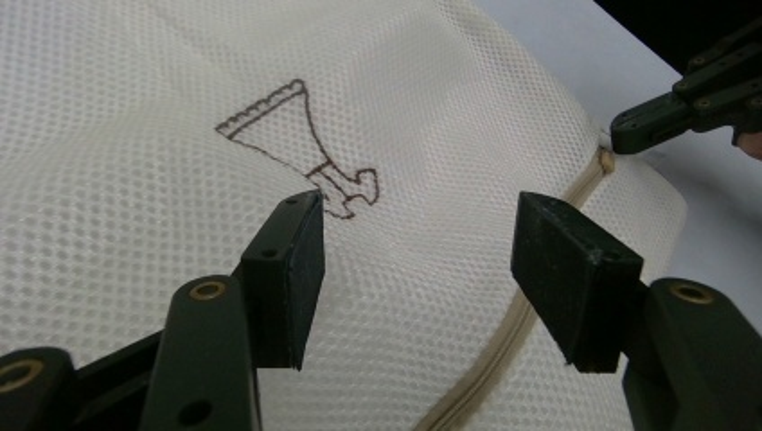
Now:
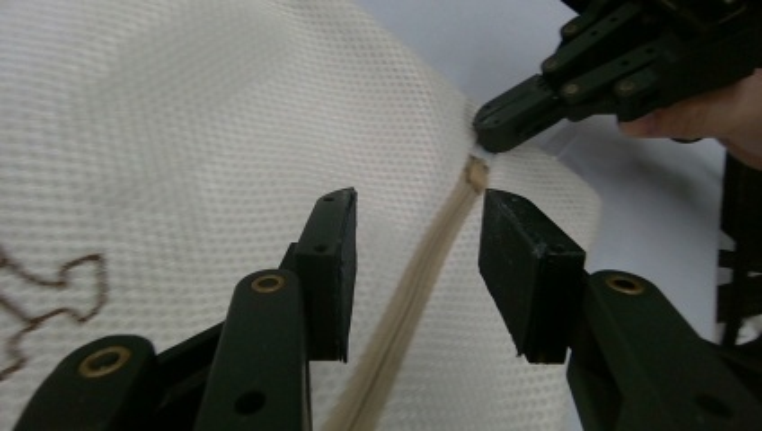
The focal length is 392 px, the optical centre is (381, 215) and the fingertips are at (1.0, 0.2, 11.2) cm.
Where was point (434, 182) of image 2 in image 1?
[569, 165]
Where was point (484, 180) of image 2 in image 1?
[612, 167]
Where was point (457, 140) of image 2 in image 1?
[588, 138]
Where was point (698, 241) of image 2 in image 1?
out of view
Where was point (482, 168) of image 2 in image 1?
[611, 158]
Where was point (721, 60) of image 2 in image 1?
out of view
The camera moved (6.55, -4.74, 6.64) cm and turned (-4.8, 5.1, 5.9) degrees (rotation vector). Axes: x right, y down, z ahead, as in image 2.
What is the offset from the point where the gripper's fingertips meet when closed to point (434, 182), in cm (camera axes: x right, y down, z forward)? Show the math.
Same point in image 1: (569, 165)
Lens distortion: small
Without the rotation = (569, 165) rotated by (4.8, -5.1, -5.9) degrees = (523, 117)
Disparity in x = 523 - 434 = 89 px
Pixels from centre = 523 - 381 = 142 px
Depth = (focal length × move right - pixels from centre × move ahead) / disparity = (392 × 6.55 - 142 × 6.64) / 89 = (2567.6 - 942.88) / 89 = 1624.72 / 89 = 18.3 cm
Right of the camera = (x - centre x) × depth / focal length = (434 - 381) × 18.3 / 392 = 2.5 cm
Down from the camera = (y - centre y) × depth / focal length = (182 - 215) × 18.3 / 392 = -1.5 cm
From the fingertips = (right, down, depth) - fingertips = (2.5, -1.5, 18.3) - (1.0, 0.2, 11.2) = (1.5, -1.7, 7.1) cm
Between the fingers? no
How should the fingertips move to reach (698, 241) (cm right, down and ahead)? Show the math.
Same point in image 1: out of view, so can't triangulate
Depth by eye ≈ 24.4 cm
Right of the camera ≈ 20.0 cm
Down from the camera ≈ 1.6 cm
From the fingertips = (right, down, depth) - fingertips = (20.0, 1.6, 24.4) - (1.0, 0.2, 11.2) = (19.0, 1.4, 13.2) cm
Between the fingers? no
